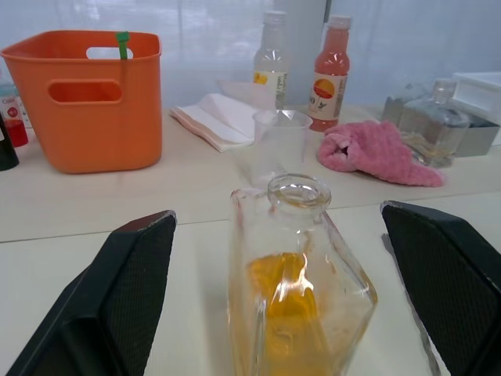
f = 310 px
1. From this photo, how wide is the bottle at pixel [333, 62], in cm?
5.4 centimetres
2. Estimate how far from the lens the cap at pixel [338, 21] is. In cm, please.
50.8 centimetres
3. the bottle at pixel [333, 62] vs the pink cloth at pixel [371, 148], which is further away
the bottle
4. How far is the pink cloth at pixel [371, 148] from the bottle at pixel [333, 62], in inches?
6.8 inches
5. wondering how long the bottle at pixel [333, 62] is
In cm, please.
19.1 centimetres
